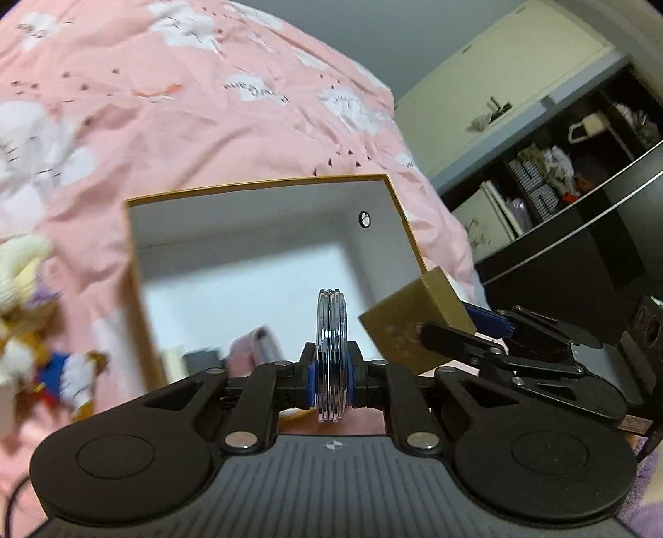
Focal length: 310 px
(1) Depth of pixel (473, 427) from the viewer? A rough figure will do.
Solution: 0.06m
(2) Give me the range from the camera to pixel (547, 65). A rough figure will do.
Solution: 1.41m
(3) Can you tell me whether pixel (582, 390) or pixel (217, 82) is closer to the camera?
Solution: pixel (582, 390)
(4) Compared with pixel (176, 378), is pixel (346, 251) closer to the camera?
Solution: no
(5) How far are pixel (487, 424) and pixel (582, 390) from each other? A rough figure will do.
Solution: 0.12m
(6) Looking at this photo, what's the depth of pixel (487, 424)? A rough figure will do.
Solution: 0.06m
